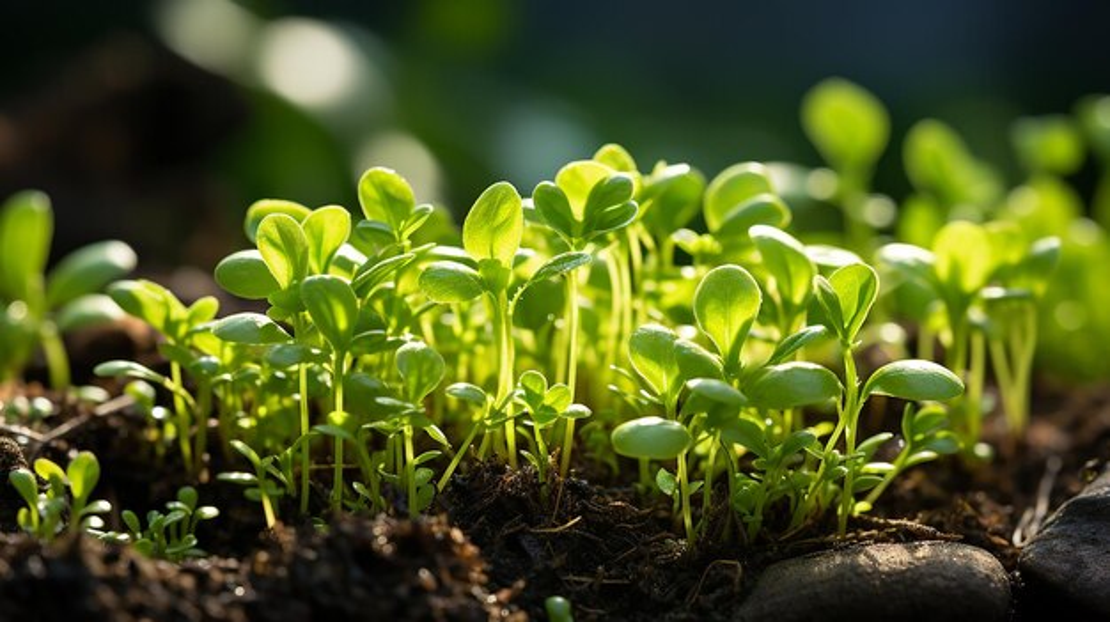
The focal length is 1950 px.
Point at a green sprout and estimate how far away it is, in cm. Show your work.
Position in the image: (167, 528)
Edges: (101, 539), (218, 513)
Span in pixels = √((218 − 101)² + (539 − 513)²) = 120 px
Physical span ≈ 1.8 cm
Distance = focal length × physical span / span in pixels = 1950 × 1.8 / 120 = 29.2 cm
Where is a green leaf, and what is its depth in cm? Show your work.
Position in the image: (727, 309)
Edges: (727, 266), (727, 365)
Span in pixels = 365 − 266 = 99 px
Physical span ≈ 1.5 cm
Distance = focal length × physical span / span in pixels = 1950 × 1.5 / 99 = 29.5 cm
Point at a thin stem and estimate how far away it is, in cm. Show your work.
Position in the image: (570, 369)
Edges: (564, 477), (573, 270)
Span in pixels = √((573 − 564)² + (477 − 270)²) = 207 px
Physical span ≈ 3.3 cm
Distance = focal length × physical span / span in pixels = 1950 × 3.3 / 207 = 31.1 cm
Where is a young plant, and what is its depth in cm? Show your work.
Position in the image: (582, 231)
Edges: (561, 475), (589, 160)
Span in pixels = √((589 − 561)² + (475 − 160)²) = 316 px
Physical span ≈ 4.9 cm
Distance = focal length × physical span / span in pixels = 1950 × 4.9 / 316 = 30.2 cm
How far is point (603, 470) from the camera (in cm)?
32.9
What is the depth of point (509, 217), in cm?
29.8
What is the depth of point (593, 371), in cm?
34.9
